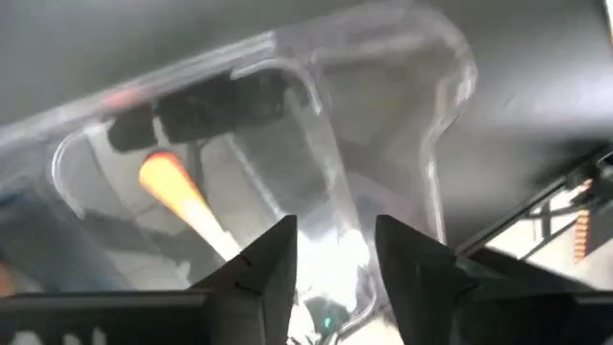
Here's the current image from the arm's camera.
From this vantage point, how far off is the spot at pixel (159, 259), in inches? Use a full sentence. Seen from the camera, the spot at pixel (159, 259) lies at a depth of 7.7 in.
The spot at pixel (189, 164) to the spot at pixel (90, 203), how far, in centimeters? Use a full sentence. The distance from the spot at pixel (189, 164) to the spot at pixel (90, 203) is 5.6 cm.
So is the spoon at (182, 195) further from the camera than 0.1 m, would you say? Yes
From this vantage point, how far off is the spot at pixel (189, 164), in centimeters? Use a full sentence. The spot at pixel (189, 164) appears at a camera distance of 17.8 cm.
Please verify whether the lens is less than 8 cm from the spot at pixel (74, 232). No
